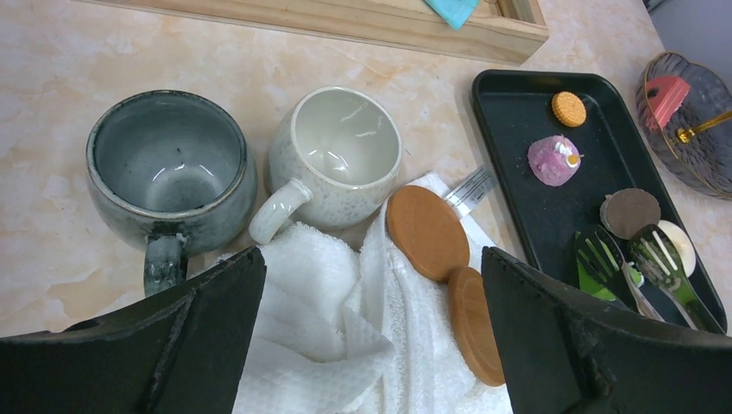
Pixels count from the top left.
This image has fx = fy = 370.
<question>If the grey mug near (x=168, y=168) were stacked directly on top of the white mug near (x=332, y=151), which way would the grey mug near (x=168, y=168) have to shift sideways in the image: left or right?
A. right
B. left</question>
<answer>A</answer>
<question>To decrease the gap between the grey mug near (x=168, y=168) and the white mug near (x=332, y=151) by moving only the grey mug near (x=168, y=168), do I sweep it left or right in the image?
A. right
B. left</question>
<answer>A</answer>
